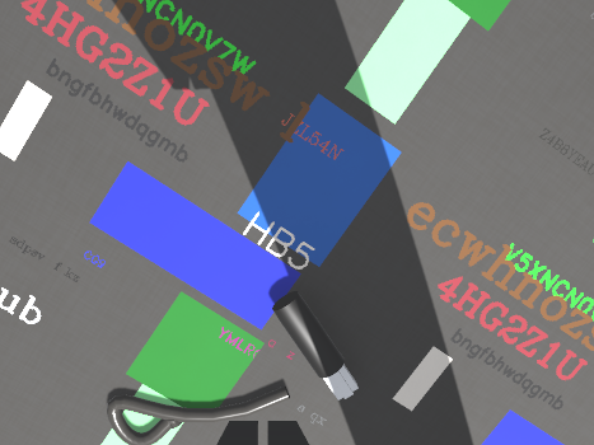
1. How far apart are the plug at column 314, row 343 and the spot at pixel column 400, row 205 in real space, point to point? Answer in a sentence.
The spot at pixel column 400, row 205 lies at a distance from the plug at column 314, row 343 of about 7.6cm.
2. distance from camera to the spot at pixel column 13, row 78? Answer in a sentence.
From the viewpoint of this photo, the spot at pixel column 13, row 78 is 21.4cm away.
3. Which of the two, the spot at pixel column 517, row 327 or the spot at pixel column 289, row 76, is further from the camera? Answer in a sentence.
Of the spot at pixel column 517, row 327 and the spot at pixel column 289, row 76, the camera is farther from the spot at pixel column 517, row 327.
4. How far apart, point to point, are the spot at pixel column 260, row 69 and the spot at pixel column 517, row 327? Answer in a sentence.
Taking depth into account, the spot at pixel column 260, row 69 and the spot at pixel column 517, row 327 are 17.8cm apart.
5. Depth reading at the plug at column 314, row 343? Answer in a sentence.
The camera is separated from the plug at column 314, row 343 by 23.6cm.
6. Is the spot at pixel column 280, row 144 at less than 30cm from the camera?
Yes.
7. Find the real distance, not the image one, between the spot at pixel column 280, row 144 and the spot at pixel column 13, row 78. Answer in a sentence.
The segment joining the spot at pixel column 280, row 144 and the spot at pixel column 13, row 78 has a length of 12.2cm.
